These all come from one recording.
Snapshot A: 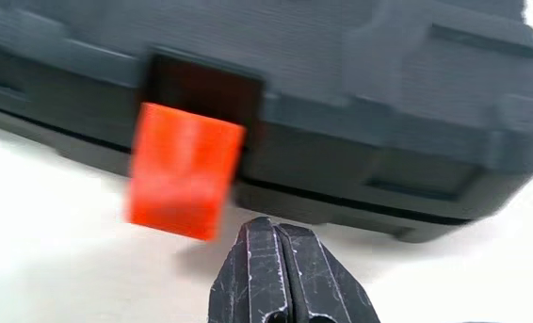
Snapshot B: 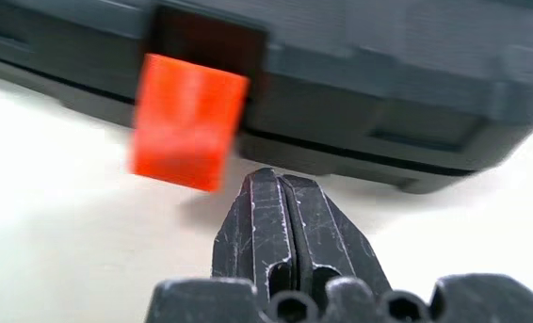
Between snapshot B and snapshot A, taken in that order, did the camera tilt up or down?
up
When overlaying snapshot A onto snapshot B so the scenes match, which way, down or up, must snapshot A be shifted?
up
